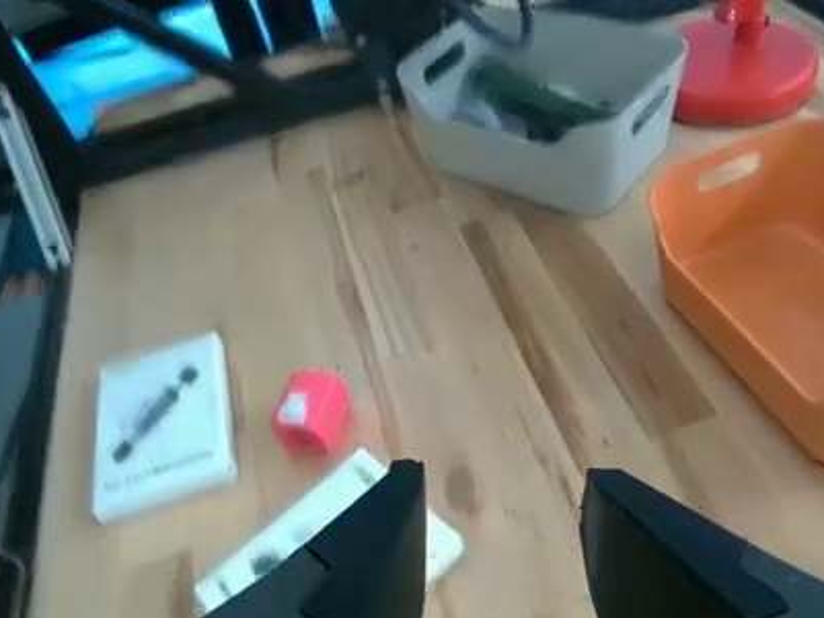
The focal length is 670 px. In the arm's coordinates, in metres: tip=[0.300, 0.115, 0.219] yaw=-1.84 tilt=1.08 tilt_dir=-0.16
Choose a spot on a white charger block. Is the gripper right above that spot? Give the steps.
White charger block: pixel (301, 514)
Spot straight below the gripper: below the picture
Error right in the picture ~ -0.138 m
Error up in the picture ~ 0.120 m
Picture right, in the arm's axes = (cos(yaw), sin(yaw)) = (cos(-1.84), sin(-1.84)) = (-0.266, -0.964)
Picture up, in the arm's axes = (-sin(yaw), cos(yaw)) = (0.964, -0.266)
Move = error right * picture right + error up * picture up = -0.138 * (-0.266, -0.964) + 0.120 * (0.964, -0.266) = (0.152, 0.101) m
Goal = tip + move = (0.300, 0.115) + (0.152, 0.101) = (0.452, 0.216) m
Length of the move = sqrt(0.152**2 + 0.101**2) = 0.182 m
Lined up (within 0.02 m)? 0.182 >= 0.02, so no
